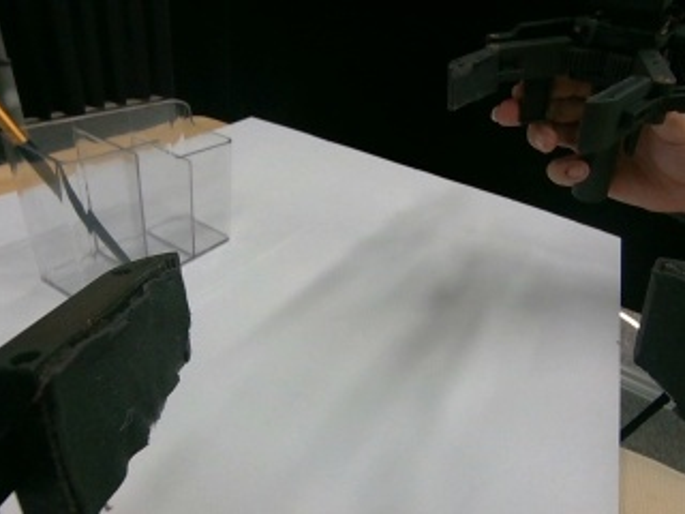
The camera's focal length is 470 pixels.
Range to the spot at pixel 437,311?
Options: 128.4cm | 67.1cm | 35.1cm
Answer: 35.1cm
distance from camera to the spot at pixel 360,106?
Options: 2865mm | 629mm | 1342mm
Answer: 1342mm
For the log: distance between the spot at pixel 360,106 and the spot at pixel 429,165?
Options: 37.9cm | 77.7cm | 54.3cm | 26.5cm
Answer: 26.5cm
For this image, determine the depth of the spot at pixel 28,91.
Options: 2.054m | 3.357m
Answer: 2.054m
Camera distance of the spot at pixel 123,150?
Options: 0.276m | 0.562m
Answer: 0.276m
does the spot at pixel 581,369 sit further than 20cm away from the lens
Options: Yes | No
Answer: Yes
